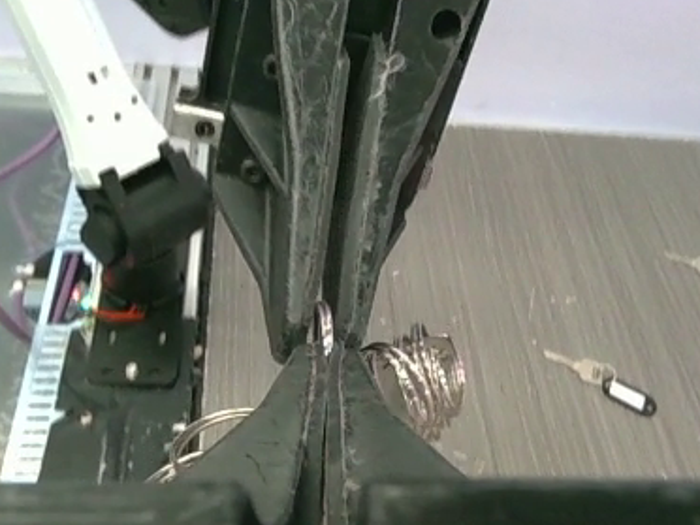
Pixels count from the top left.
### Is pixel column 407, row 87 farther from the camera than pixel column 490, row 394, or is it the other way around?
pixel column 490, row 394

### Taking depth into account, what's the distance between pixel column 313, row 98 and pixel column 601, row 53, in m?
0.774

### Range to pixel column 313, row 98, in m?
0.163

### how about pixel column 375, row 159, is it farther than 0.4 meters from the camera
no

### What distance is pixel column 74, row 290 from the camera at, in m?
0.627

### how far away is pixel column 324, row 243 from the camera in this shot
Give it in m.
0.159

